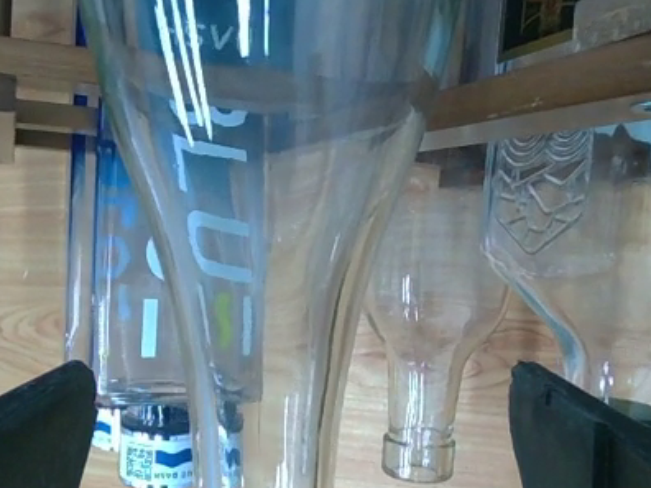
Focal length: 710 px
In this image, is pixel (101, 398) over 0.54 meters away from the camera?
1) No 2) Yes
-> 1) No
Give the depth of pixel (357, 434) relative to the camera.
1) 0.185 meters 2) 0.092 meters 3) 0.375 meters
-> 3) 0.375 meters
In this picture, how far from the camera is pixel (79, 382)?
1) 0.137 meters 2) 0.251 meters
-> 1) 0.137 meters
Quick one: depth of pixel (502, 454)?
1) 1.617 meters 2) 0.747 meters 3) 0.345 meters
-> 3) 0.345 meters
